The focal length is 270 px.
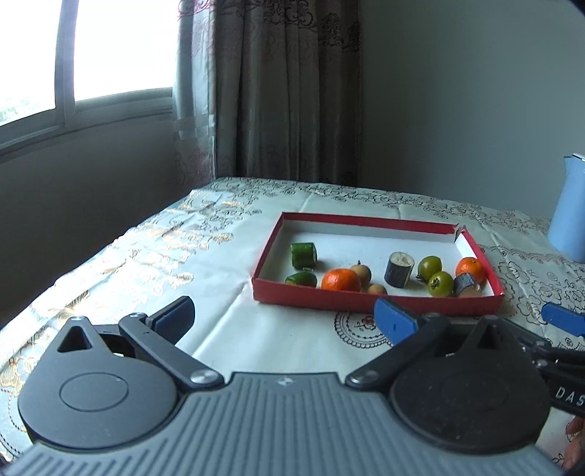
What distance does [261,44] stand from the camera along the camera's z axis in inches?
27.12

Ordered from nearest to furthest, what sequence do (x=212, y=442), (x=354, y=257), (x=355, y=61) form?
(x=212, y=442) < (x=354, y=257) < (x=355, y=61)

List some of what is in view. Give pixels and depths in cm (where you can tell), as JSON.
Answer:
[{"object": "red tray", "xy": [370, 302]}, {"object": "curtain", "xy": [285, 92], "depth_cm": 85.9}, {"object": "tablecloth", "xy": [204, 256], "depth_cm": 39.4}]

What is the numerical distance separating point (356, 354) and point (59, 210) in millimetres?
857

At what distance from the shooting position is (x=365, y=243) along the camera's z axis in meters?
0.425

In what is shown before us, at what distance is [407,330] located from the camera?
0.100m

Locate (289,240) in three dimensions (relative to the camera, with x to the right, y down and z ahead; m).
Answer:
(0.007, 0.013, 0.434)

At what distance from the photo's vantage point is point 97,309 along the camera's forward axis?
0.906ft

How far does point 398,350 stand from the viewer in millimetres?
72

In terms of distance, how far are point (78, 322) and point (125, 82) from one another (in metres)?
0.880

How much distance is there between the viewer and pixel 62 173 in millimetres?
596

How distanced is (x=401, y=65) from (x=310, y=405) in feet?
4.552

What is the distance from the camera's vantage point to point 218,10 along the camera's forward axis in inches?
22.89

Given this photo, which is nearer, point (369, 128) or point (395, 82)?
point (395, 82)

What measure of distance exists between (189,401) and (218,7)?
0.884 meters

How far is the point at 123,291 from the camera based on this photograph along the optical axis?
31.3cm

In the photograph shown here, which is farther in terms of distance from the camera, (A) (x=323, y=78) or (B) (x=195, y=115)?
(A) (x=323, y=78)

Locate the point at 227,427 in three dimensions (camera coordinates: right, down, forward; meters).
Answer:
(-0.012, 0.039, 0.044)
